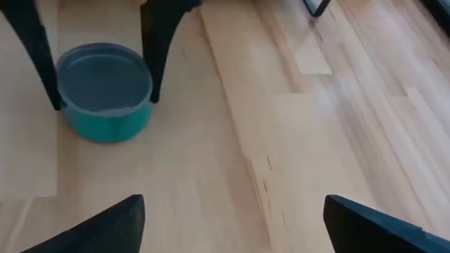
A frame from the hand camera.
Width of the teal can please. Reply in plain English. It's about 2.3 in across.
